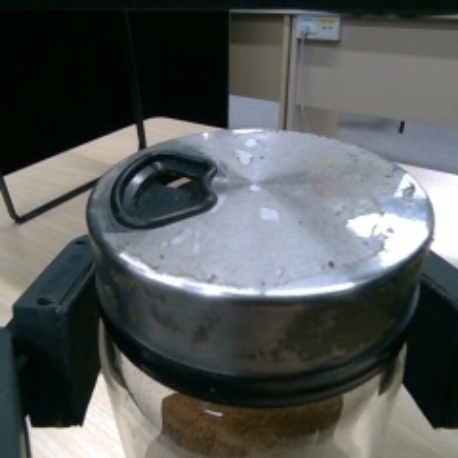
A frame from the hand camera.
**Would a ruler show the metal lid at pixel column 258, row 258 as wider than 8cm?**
No

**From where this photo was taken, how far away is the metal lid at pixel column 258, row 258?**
2.2in, roughly.

